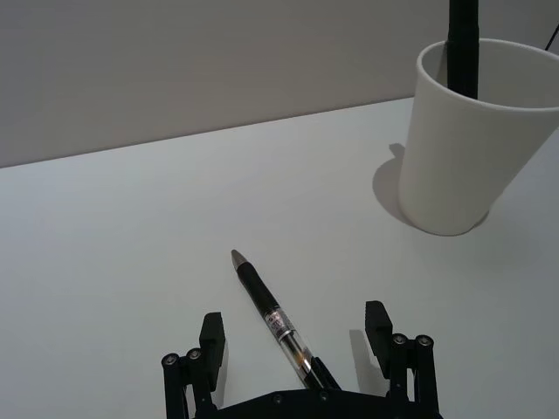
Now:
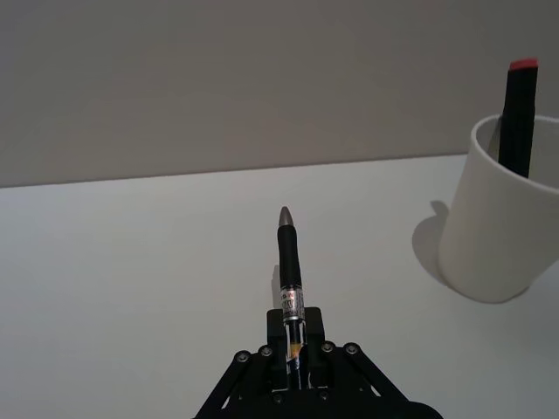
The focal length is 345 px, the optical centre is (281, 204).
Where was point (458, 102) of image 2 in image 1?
[406, 39]
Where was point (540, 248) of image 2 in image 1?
[494, 171]
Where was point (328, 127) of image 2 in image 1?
[275, 79]
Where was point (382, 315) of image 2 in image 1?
[348, 262]
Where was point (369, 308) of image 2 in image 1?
[335, 258]
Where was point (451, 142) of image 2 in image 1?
[402, 83]
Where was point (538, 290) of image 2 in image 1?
[496, 216]
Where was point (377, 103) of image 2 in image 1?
[323, 48]
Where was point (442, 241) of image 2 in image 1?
[401, 181]
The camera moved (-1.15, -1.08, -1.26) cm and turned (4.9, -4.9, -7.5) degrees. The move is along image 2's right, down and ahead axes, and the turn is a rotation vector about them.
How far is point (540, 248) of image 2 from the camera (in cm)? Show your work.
Same point in image 1: (494, 171)
Lens distortion: small
With the camera's turn undone = (494, 171) rotated by (-4.9, 4.9, 7.5) degrees = (538, 231)
Disparity in y = 231 - 248 = -17 px
Pixels from centre = 231 - 204 = 27 px
Depth = (focal length * move down - pixels from centre * move ahead) / disparity = (345 * (-1.08) - 27 * (-1.26)) / (-17) = (-372.6 - (-34.02)) / (-17) = -338.58 / (-17) = 19.9 cm
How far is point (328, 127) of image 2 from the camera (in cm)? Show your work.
Same point in image 1: (275, 79)
Lens distortion: small
With the camera's turn undone = (275, 79) rotated by (-4.9, 4.9, 7.5) degrees = (318, 113)
Disparity in y = 113 - 127 = -14 px
Pixels from centre = 113 - 204 = -91 px
Depth = (focal length * move down - pixels from centre * move ahead) / disparity = (345 * (-1.08) - (-91) * (-1.26)) / (-14) = (-372.6 - 114.66) / (-14) = -487.26 / (-14) = 34.8 cm
